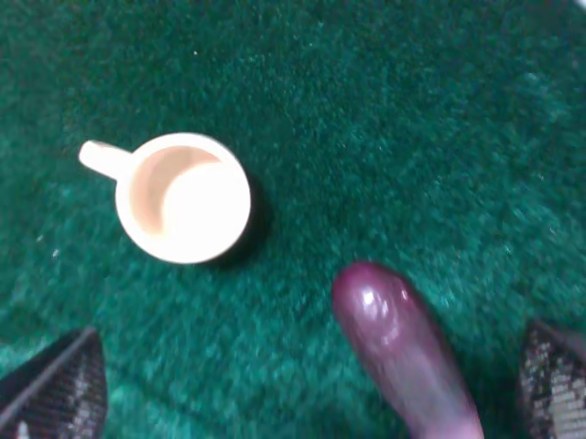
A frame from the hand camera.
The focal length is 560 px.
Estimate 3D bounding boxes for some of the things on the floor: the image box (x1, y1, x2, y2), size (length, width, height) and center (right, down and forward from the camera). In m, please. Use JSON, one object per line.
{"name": "white cup", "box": [79, 133, 251, 264], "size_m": [0.074, 0.057, 0.040], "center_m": [-0.058, -0.011, 0.262]}

